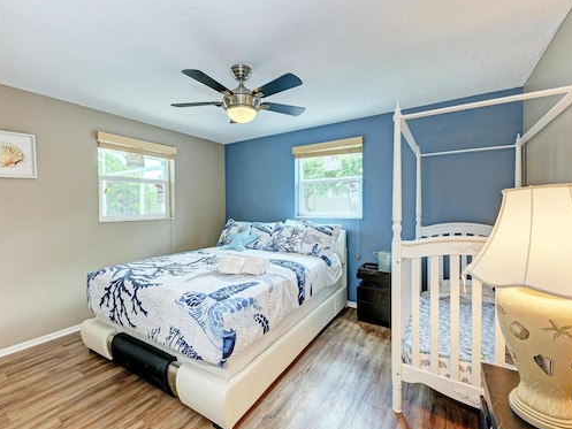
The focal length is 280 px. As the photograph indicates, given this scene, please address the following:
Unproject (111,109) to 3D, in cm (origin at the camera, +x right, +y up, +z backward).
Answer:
(-199, 119, -301)

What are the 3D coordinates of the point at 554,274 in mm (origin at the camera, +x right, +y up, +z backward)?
(815, -180, -904)

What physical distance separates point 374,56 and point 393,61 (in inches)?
7.2

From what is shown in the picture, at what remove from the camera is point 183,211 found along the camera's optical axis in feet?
13.2

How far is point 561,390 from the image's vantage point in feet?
3.21

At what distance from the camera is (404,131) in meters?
2.00

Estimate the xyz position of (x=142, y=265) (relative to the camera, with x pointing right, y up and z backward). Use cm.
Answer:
(-135, -47, -254)

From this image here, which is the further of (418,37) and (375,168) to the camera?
(375,168)

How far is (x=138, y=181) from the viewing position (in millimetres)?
3482

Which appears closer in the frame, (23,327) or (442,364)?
(442,364)

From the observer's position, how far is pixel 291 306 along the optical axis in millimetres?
2278

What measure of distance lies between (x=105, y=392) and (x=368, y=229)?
9.77ft

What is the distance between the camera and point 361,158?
3.50 metres

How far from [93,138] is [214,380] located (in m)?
2.85

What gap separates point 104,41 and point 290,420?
8.90 ft

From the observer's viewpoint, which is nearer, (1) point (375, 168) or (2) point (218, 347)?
(2) point (218, 347)

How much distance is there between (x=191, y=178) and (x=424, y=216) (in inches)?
125

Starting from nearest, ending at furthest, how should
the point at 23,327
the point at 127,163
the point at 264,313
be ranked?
the point at 264,313
the point at 23,327
the point at 127,163

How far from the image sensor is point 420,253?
173 centimetres

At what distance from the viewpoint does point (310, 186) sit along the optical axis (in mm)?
3951

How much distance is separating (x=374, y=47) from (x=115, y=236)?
328 cm

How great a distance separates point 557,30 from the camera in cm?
178

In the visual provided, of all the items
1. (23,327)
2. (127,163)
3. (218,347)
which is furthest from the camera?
(127,163)
